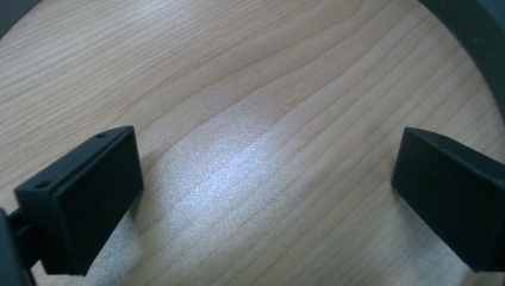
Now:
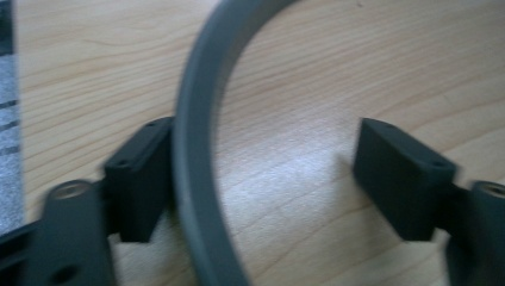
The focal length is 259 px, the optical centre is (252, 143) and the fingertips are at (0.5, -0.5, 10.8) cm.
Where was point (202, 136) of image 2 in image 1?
out of view
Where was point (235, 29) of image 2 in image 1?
out of view
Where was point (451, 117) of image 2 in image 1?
[220, 82]
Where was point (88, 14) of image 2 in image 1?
out of view
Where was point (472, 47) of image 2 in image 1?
[252, 4]
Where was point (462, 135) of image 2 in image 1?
[228, 99]
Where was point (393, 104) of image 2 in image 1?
[158, 82]
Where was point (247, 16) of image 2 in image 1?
out of view
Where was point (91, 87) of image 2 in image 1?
out of view
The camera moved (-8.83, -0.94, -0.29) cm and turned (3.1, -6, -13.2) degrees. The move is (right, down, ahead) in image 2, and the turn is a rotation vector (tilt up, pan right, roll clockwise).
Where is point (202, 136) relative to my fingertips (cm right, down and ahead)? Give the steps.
Match in image 1: out of view, so can't triangulate
Depth by eye ≈ 8.2 cm
Right of the camera = (x - centre x) · depth / focal length = (202 - 252) · 8.2 / 259 = -1.6 cm
Down from the camera = (y - centre y) · depth / focal length = (136 - 143) · 8.2 / 259 = -0.2 cm
Offset = (right, down, depth) - fingertips = (-1.6, -0.2, 8.2) - (0.5, -0.5, 10.8) = (-2.1, 0.3, -2.6) cm
Would the fingertips close on that exact spot? maybe
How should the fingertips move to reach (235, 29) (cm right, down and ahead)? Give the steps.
Match in image 1: out of view, so can't triangulate
Depth by eye ≈ 10.8 cm
Right of the camera = (x - centre x) · depth / focal length = (235 - 252) · 10.8 / 259 = -0.7 cm
Down from the camera = (y - centre y) · depth / focal length = (29 - 143) · 10.8 / 259 = -4.8 cm
Offset = (right, down, depth) - fingertips = (-0.7, -4.8, 10.8) - (0.5, -0.5, 10.8) = (-1.2, -4.3, 0.0) cm
Would the fingertips close on that exact spot? no
